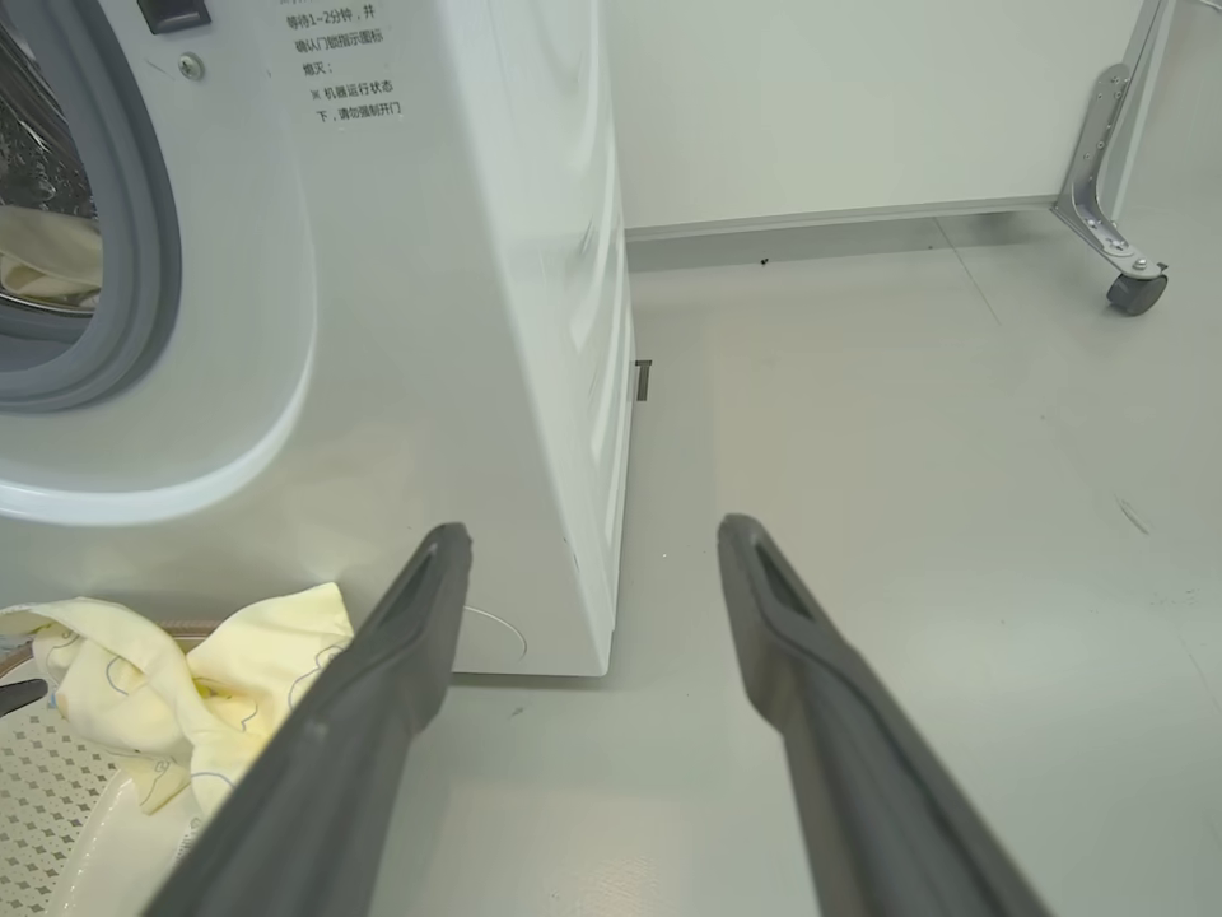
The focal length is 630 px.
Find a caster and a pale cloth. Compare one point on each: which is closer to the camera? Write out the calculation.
Caster: at (1133, 289), depth ~ 73.9 cm
Pale cloth: at (40, 256), depth ~ 38.8 cm
Comparison: 38.8 < 73.9
Closer: pale cloth
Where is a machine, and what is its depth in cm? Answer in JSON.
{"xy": [498, 320], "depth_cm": 25.5}
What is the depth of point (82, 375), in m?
0.327
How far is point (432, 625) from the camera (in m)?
0.085
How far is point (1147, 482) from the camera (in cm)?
58.5
